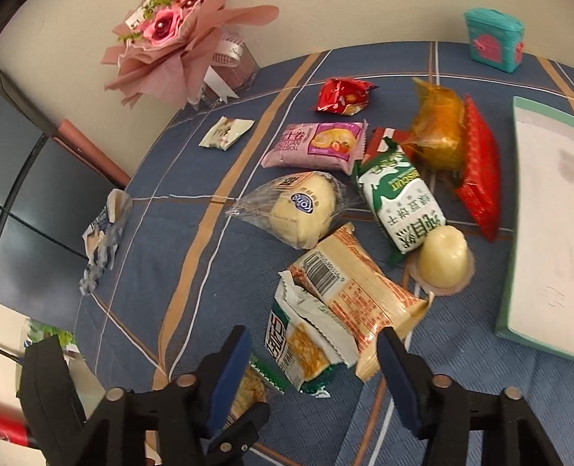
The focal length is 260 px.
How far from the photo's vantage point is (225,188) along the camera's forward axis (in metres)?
0.313

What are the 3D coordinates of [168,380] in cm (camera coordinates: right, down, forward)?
(-13.1, 15.1, 22.0)

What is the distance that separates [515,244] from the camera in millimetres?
118

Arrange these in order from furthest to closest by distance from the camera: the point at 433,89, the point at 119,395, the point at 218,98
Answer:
the point at 218,98, the point at 433,89, the point at 119,395

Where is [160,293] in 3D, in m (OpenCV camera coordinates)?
(-0.157, 0.070, 0.284)

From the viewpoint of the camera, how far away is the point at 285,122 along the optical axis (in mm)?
327

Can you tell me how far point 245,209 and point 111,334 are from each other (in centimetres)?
31.4

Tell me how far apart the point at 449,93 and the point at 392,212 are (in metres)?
0.131

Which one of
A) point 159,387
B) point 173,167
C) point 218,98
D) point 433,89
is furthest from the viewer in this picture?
point 218,98

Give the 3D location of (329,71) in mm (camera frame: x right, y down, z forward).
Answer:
(61, -264, 356)

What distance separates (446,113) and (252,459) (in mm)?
320

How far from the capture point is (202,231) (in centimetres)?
29.5

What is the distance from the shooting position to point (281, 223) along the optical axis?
18.7cm

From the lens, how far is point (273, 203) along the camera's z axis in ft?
0.620

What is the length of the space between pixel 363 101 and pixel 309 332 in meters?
0.254

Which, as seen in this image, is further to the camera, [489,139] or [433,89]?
[433,89]

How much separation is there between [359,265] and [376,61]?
0.349 metres

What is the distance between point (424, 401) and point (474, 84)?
34.3cm

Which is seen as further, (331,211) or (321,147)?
(321,147)

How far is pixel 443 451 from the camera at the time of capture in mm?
35

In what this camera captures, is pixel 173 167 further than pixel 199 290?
Yes

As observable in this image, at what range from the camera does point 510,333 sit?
9.6cm

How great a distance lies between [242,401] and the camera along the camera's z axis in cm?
15.6
